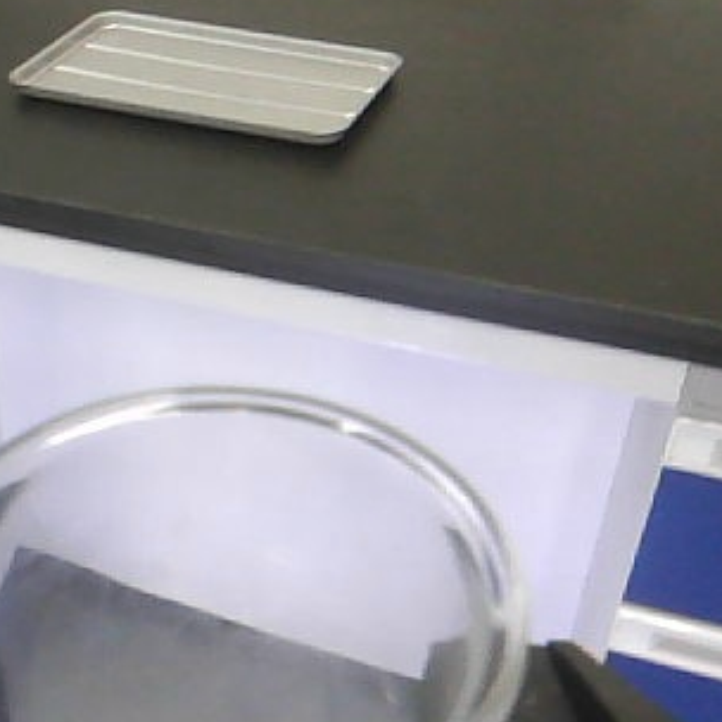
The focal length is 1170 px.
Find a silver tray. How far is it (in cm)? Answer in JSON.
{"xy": [124, 62], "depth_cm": 82.1}
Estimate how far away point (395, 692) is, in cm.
11.8
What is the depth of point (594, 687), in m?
0.095
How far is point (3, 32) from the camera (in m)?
0.883
